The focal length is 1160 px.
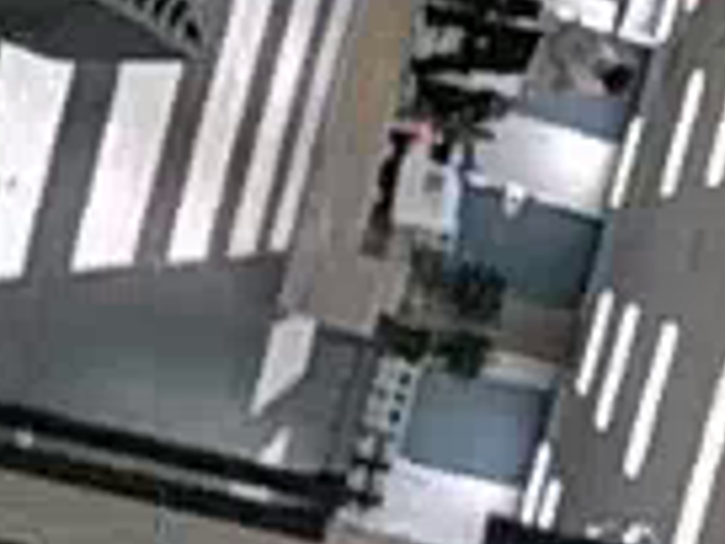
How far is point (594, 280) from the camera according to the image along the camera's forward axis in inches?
444.22

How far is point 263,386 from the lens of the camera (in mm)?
6789

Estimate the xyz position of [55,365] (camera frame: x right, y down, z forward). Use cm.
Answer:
(-79.7, 25.7, 332.6)

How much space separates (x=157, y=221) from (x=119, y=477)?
5.244 feet

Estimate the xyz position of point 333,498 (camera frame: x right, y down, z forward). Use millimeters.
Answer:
(-56, 512, 2640)

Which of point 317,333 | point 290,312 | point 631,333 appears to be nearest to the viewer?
point 290,312

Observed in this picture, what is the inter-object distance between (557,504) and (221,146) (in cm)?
739.0

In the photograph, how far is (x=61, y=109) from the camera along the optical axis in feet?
9.435

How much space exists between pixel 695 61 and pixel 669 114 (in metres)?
0.770

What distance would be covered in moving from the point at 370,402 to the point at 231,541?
865.4cm

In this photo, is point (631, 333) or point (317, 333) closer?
point (317, 333)

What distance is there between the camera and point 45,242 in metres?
3.004

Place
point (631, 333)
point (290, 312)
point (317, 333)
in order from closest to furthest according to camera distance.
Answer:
point (290, 312), point (317, 333), point (631, 333)

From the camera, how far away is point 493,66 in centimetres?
829.0

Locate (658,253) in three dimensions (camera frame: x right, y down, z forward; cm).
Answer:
(248.0, -16.1, 944.5)

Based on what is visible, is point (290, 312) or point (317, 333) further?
point (317, 333)

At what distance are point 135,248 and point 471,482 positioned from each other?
318.99 inches

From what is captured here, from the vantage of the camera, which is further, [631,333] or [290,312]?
[631,333]

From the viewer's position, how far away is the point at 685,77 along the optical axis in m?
10.352

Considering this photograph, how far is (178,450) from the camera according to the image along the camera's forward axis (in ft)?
8.940

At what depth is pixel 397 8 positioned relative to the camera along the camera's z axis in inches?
267.08

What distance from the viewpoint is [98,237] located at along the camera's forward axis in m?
3.398

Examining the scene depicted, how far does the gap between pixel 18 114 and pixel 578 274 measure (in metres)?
9.161
